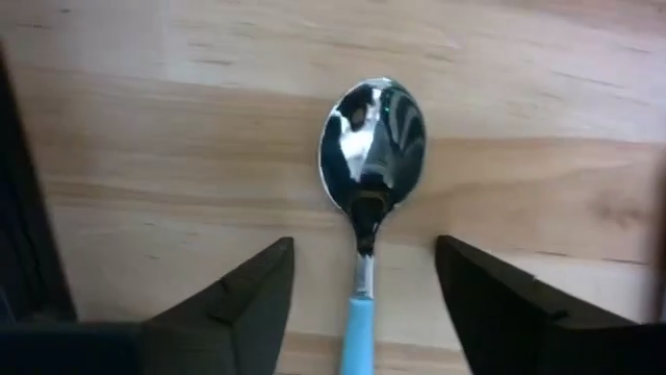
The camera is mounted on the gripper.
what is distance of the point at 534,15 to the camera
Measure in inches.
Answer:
3 inches
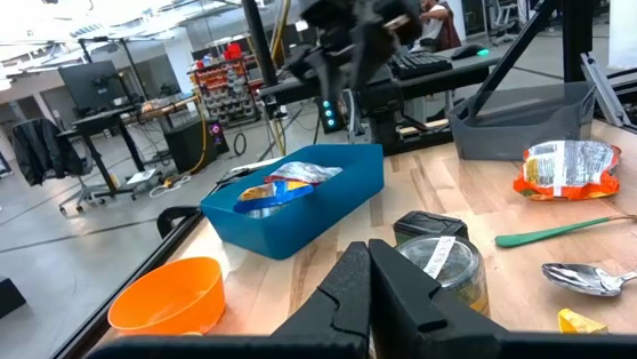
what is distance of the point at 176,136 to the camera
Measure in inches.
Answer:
168 inches
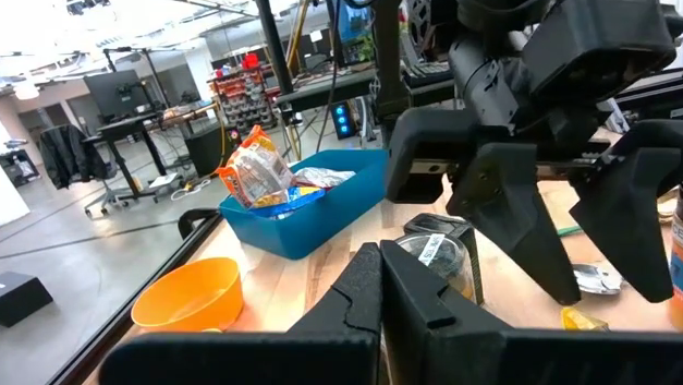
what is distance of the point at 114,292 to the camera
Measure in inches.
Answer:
96 inches
